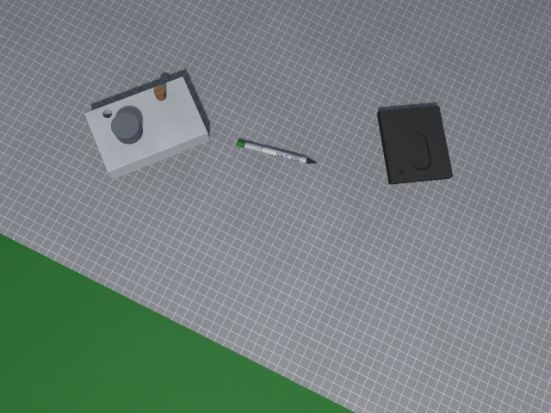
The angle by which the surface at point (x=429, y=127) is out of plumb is 90°.
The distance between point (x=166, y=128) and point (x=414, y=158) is 29.5 centimetres.
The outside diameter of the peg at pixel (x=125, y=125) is 3.0 centimetres.
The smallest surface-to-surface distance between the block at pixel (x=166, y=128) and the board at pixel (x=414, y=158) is 20.9 centimetres.
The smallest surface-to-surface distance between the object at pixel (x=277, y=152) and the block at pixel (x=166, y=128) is 3.3 centimetres.
